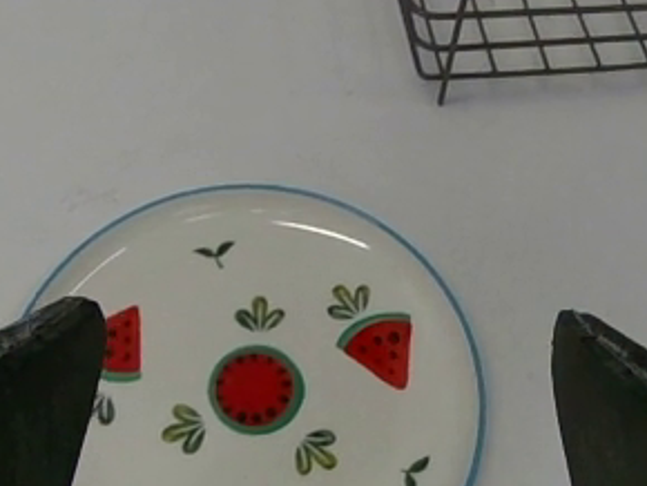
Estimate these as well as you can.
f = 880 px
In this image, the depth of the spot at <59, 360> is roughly 133 mm.
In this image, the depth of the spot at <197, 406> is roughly 381 mm.
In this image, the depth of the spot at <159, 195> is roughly 440 mm.
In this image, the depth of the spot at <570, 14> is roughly 514 mm.
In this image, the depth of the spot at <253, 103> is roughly 471 mm.
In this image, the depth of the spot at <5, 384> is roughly 113 mm.
